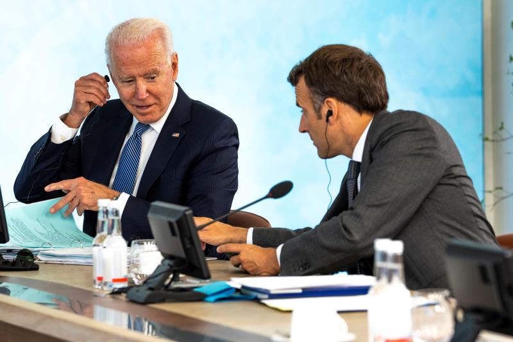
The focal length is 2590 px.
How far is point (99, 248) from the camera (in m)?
5.190
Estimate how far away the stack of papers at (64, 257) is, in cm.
560.4
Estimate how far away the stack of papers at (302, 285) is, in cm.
509.3
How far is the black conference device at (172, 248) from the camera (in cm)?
509.3
